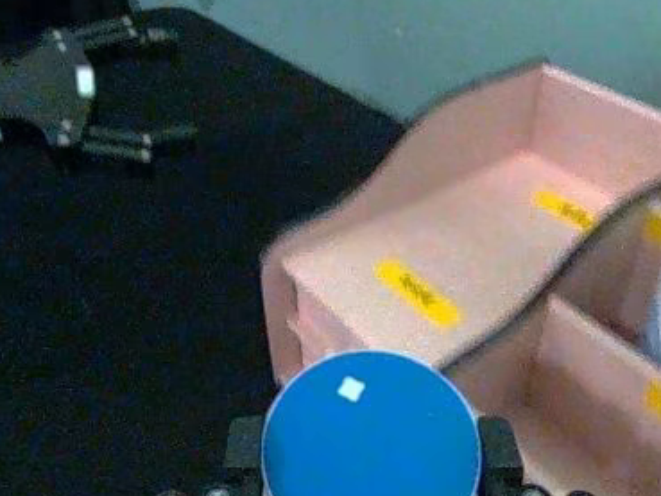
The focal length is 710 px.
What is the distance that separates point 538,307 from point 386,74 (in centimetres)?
38.9

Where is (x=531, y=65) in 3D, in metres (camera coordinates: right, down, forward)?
(0.109, -0.100, 0.378)

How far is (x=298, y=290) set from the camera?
0.35 meters

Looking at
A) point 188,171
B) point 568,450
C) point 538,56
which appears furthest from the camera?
point 188,171

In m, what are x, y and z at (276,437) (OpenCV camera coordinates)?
(-0.012, 0.041, 0.153)

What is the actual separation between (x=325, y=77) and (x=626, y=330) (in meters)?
0.45

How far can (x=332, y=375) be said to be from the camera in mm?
160

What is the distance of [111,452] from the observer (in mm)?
357

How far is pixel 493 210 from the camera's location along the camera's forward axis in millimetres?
367

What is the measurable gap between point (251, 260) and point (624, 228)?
255mm

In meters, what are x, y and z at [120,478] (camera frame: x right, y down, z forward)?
(-0.101, 0.111, 0.345)

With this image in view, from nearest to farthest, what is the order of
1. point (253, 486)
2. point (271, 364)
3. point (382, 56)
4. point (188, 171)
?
point (253, 486)
point (271, 364)
point (188, 171)
point (382, 56)

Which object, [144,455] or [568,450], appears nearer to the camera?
[568,450]

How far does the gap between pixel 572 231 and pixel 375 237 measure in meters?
0.10

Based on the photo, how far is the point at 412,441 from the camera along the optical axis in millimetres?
152

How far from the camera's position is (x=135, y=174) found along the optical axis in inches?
14.96

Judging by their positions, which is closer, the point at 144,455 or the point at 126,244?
the point at 144,455

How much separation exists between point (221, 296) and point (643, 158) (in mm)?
257

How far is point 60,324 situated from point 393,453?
1.090 ft

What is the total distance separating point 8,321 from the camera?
43.6 centimetres

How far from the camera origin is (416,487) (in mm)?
147

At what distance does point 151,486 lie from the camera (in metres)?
0.34

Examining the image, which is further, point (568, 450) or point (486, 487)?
point (568, 450)
